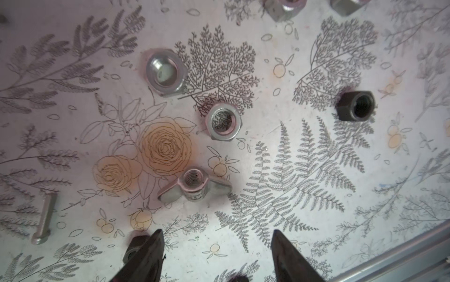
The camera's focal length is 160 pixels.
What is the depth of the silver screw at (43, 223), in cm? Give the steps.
True size ≈ 4.1 cm
Opposite edges: (37, 244), (54, 192)
Size in the image = √((54 − 37)² + (244 − 192)²) = 55 px
Distance from the camera = focal length × true size ÷ size in the image = 160 × 4.1 ÷ 55 = 11.9 cm
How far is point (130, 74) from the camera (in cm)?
10.4
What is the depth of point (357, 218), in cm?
14.9
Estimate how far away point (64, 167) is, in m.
0.111
